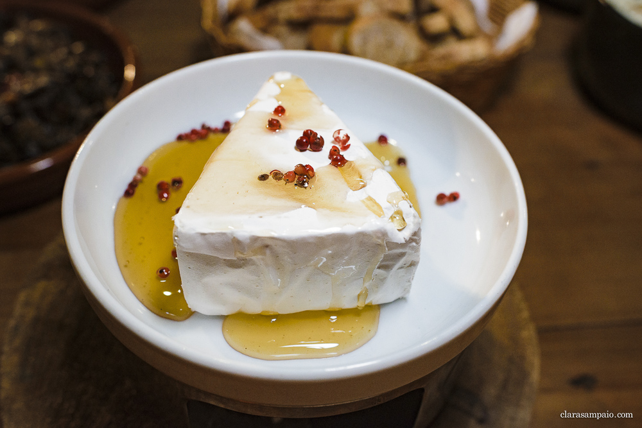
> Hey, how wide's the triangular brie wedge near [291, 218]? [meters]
0.095 m
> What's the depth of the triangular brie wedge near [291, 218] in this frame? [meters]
0.266 m
